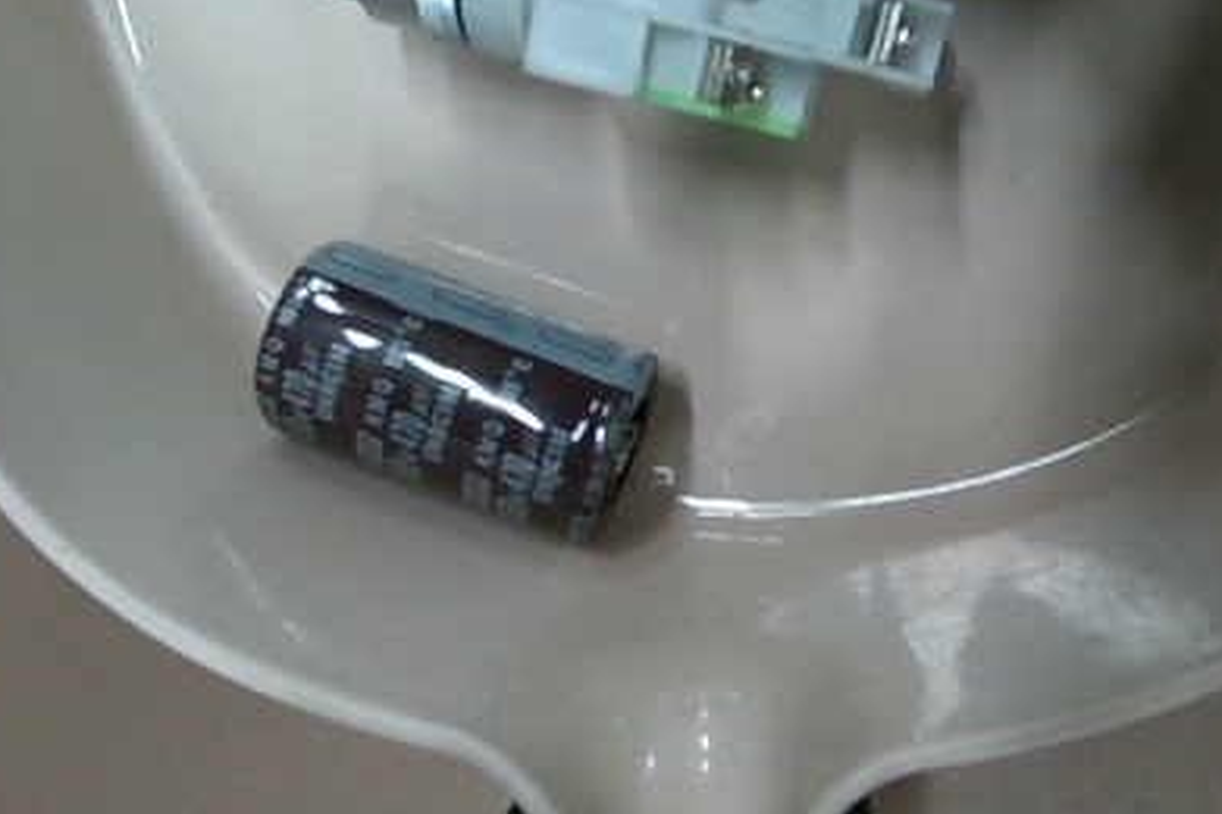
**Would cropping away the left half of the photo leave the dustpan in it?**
Yes

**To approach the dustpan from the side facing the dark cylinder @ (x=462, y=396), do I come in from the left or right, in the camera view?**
Left

